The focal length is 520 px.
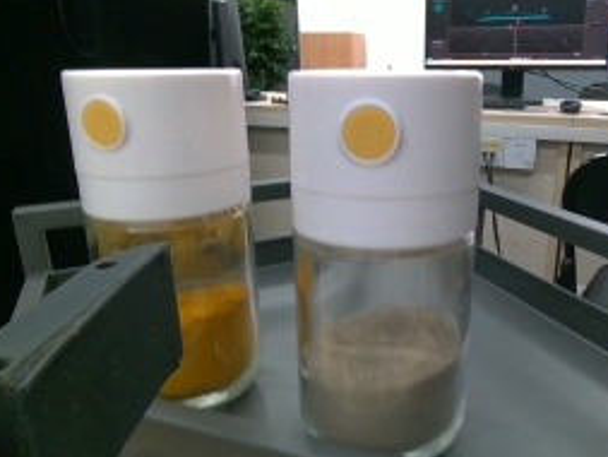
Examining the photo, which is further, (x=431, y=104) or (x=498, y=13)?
(x=498, y=13)

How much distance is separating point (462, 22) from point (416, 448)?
1.78 m

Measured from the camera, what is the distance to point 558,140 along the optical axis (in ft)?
4.44

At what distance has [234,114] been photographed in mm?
197

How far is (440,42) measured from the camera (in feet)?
5.75

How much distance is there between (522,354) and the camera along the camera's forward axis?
0.837 ft

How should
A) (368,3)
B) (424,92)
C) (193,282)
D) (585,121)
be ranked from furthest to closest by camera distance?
(368,3) → (585,121) → (193,282) → (424,92)

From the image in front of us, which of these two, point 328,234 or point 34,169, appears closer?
point 328,234

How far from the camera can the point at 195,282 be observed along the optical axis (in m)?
0.20

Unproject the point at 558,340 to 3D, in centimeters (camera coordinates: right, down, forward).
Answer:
(13.7, 6.0, 26.5)

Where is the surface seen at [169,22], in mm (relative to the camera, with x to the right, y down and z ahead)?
(-354, -553, 1471)

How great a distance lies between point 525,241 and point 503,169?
8.60 inches

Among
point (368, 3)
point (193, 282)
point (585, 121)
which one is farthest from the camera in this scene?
point (368, 3)

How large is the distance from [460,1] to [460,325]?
69.69 inches

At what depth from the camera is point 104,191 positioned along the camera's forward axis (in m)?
0.19

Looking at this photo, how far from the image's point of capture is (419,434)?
178 millimetres

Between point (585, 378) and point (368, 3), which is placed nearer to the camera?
point (585, 378)

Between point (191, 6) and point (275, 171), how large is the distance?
551 mm

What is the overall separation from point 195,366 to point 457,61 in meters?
1.75

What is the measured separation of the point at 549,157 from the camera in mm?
1375

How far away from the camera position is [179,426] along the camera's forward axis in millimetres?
156

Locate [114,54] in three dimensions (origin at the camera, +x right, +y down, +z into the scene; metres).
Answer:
(-0.511, -0.478, 1.521)

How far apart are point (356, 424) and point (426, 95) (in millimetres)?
111
